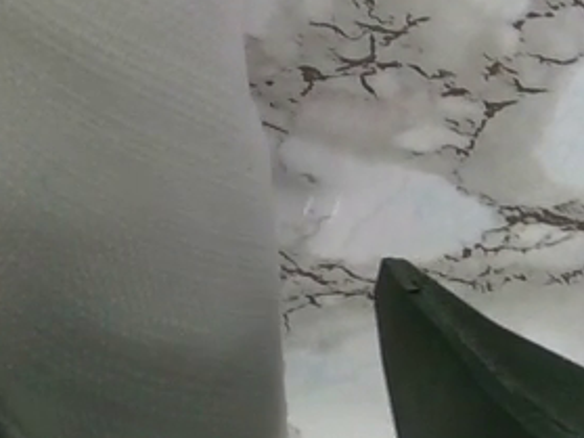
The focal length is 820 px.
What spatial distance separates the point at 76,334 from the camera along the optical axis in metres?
0.113

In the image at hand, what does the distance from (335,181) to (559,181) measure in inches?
2.16

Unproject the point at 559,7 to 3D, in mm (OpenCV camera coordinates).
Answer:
(52, -41, 163)

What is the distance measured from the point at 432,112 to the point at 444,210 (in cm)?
2.5

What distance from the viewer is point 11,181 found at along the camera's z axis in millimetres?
101

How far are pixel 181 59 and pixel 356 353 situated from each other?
0.104 m

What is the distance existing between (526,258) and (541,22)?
58 millimetres

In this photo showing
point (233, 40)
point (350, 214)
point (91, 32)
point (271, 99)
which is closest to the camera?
point (91, 32)

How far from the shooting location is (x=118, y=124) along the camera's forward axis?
10.5 cm

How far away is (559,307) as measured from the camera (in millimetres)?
209

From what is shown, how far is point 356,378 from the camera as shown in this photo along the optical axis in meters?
0.197

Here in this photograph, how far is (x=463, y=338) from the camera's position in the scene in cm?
10.5

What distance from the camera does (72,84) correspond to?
0.328 ft

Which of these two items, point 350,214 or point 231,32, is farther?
point 350,214

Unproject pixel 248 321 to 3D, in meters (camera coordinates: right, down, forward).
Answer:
(-0.007, 0.016, 0.128)

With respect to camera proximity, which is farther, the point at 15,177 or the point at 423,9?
the point at 423,9

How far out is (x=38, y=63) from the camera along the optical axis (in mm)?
97

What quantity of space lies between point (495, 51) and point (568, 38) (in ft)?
0.055

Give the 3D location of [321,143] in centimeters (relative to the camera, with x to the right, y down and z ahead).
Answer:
(0.5, -1.5, 16.0)

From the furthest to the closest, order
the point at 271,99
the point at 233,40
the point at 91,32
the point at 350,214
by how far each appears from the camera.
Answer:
the point at 350,214
the point at 271,99
the point at 233,40
the point at 91,32

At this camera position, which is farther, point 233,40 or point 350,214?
point 350,214

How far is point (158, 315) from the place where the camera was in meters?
0.118
